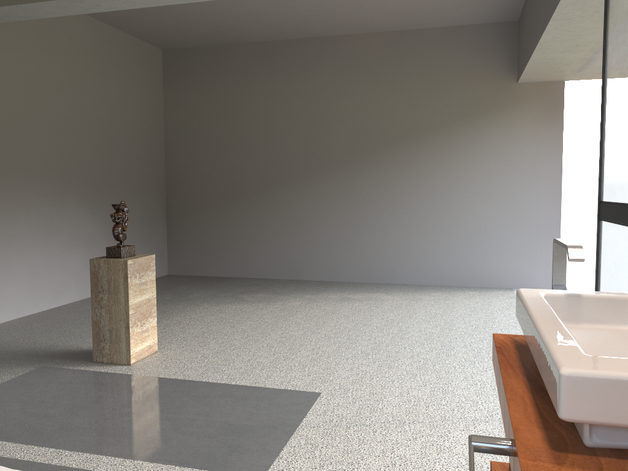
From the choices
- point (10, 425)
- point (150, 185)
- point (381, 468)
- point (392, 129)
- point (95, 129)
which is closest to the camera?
point (381, 468)

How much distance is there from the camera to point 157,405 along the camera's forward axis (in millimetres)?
2909

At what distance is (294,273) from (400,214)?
60.2 inches

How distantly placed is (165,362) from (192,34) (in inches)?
171

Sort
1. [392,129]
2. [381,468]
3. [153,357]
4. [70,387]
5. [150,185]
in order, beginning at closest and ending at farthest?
[381,468] < [70,387] < [153,357] < [392,129] < [150,185]

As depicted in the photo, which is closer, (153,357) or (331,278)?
(153,357)

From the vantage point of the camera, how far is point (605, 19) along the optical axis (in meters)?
2.57

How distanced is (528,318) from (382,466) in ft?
4.12

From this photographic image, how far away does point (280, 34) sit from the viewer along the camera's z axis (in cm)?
652

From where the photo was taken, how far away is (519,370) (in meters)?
1.31

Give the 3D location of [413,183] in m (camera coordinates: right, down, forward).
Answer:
(1.18, -0.56, 6.45)

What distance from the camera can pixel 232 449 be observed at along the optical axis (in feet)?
7.88

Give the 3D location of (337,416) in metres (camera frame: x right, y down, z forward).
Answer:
(0.12, 0.94, 2.75)

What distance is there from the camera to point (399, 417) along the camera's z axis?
2.73 metres

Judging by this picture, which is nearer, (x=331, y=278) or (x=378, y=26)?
(x=378, y=26)

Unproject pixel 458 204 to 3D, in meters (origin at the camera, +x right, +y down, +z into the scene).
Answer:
(1.68, -0.30, 6.34)

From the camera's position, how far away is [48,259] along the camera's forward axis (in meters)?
5.27

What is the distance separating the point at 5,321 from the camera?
4.78m

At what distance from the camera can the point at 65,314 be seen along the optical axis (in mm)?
5035

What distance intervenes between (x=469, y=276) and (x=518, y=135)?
1.70 m

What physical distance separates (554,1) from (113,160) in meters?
4.74

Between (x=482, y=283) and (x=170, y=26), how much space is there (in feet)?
15.2

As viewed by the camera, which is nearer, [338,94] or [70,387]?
[70,387]
